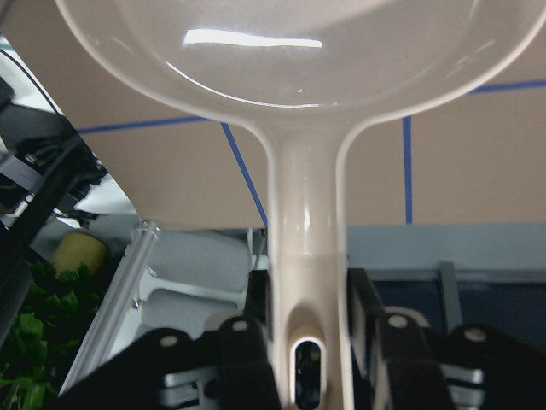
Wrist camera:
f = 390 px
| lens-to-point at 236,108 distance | 17 centimeters |
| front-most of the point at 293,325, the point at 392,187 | the point at 293,325 |
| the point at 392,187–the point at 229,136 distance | 27 centimeters |
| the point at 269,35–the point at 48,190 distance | 86 centimeters |
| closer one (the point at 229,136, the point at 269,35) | the point at 269,35 |
